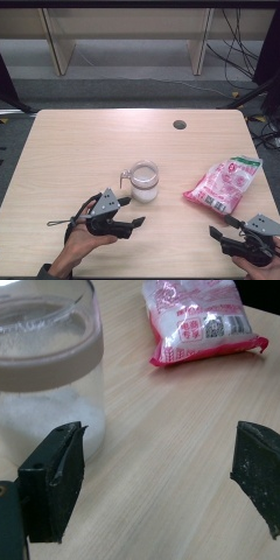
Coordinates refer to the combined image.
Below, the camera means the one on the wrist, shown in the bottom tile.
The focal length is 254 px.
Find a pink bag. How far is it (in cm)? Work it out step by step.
Position in the image: (201, 320)
Edges: (151, 323), (246, 312)
Apparent size = sqrt((246 - 151)^2 + (323 - 312)^2) = 96 px
True size: about 10.7 cm
Distance from the camera = focal length * true size / apparent size = 254 * 10.7 / 96 = 28.3 cm
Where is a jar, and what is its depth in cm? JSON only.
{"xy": [32, 350], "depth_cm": 11.6}
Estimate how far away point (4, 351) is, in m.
0.114
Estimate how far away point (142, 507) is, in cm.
16.6
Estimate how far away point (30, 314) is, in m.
0.158
